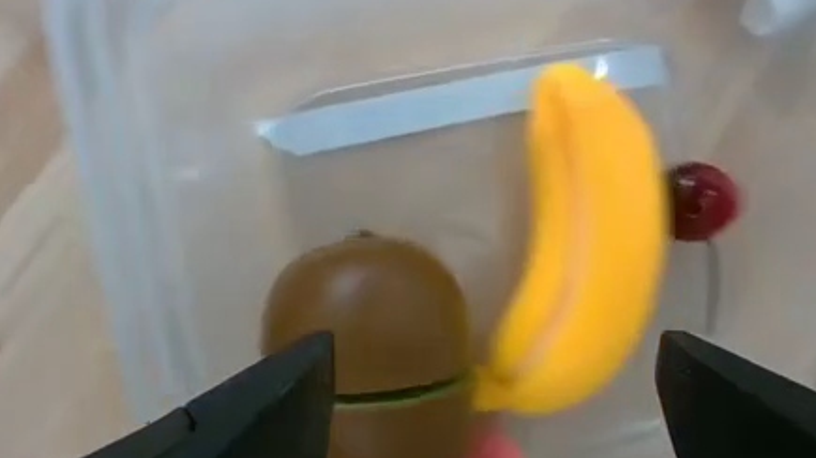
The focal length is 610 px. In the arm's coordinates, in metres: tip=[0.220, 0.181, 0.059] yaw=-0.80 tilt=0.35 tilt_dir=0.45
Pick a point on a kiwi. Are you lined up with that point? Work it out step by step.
Kiwi: at (366, 365)
Going straight down, the gripper lands at: (478, 333)
Offset right in the image ≈ -0.027 m
Offset up in the image ≈ -0.005 m
Image right, in the arm's axes = (cos(yaw), sin(yaw)) = (cos(-0.80), sin(-0.80)) = (0.697, -0.717)
Image up, in the arm's axes = (-sin(yaw), cos(yaw)) = (0.717, 0.697)
Move = offset right * image right + offset up * image up = -0.027 * (0.697, -0.717) + (-0.005) * (0.717, 0.697) = (-0.022, 0.016) m
New position = tip + move = (0.220, 0.181) + (-0.022, 0.016) = (0.198, 0.197) m
Length of the move = sqrt((-0.022)^2 + 0.016^2) = 0.027 m
Lined up (within 0.02 m)? 0.027 >= 0.02, so no
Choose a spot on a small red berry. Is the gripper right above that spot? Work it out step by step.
Small red berry: at (698, 201)
Going straight down, the gripper lands at: (478, 333)
Offset right in the image ≈ 0.066 m
Offset up in the image ≈ 0.033 m
Image right, in the arm's axes = (cos(yaw), sin(yaw)) = (cos(-0.80), sin(-0.80)) = (0.697, -0.717)
Image up, in the arm's axes = (-sin(yaw), cos(yaw)) = (0.717, 0.697)
Move = offset right * image right + offset up * image up = 0.066 * (0.697, -0.717) + 0.033 * (0.717, 0.697) = (0.070, -0.024) m
New position = tip + move = (0.220, 0.181) + (0.070, -0.024) = (0.290, 0.157) m
Length of the move = sqrt(0.070^2 + (-0.024)^2) = 0.074 m
Lined up (within 0.02 m)? 0.074 >= 0.02, so no
